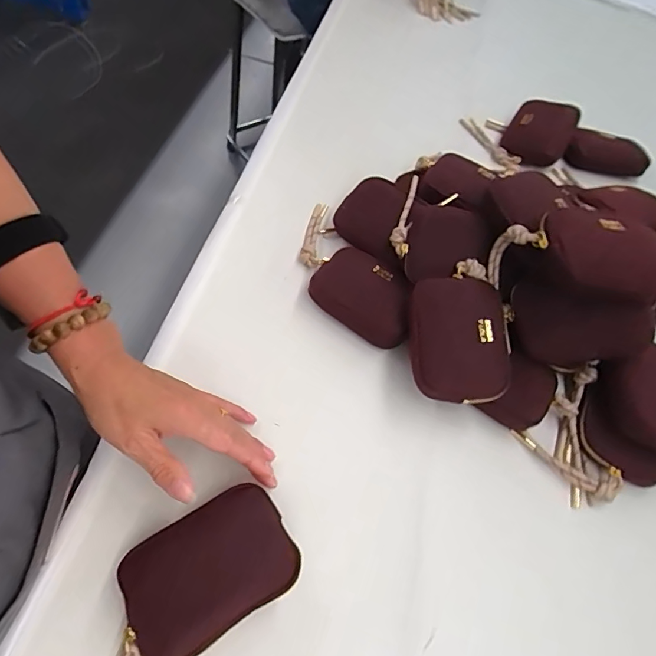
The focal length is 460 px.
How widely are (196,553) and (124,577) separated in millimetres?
49

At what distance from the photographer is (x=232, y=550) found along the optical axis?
308mm

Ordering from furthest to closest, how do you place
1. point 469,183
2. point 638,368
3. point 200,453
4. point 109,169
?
1. point 109,169
2. point 469,183
3. point 638,368
4. point 200,453

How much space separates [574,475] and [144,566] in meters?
0.346

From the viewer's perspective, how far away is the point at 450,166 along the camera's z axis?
0.515 meters

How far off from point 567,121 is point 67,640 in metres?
0.765

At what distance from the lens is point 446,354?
0.395 m

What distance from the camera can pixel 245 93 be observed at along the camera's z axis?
1.839m

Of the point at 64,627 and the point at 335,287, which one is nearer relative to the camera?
the point at 64,627

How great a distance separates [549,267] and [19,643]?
48.1 cm

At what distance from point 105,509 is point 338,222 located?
1.104 feet

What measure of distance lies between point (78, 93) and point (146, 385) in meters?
1.726

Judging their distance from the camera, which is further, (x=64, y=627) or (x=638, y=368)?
(x=638, y=368)

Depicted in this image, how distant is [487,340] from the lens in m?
0.393

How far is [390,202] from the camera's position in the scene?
47.5 centimetres

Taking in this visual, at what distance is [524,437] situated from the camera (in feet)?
1.352

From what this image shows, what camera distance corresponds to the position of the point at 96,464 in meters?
0.361

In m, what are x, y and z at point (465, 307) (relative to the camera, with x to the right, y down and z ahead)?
(0.122, -0.018, 0.405)

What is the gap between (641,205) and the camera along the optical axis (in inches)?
21.08

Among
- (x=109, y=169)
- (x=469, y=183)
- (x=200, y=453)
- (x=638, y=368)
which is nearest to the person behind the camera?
(x=200, y=453)

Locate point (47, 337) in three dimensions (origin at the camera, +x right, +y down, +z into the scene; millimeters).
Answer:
(-183, 6, 299)

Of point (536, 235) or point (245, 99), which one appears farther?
point (245, 99)

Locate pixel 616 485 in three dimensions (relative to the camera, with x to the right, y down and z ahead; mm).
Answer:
(245, 134, 390)
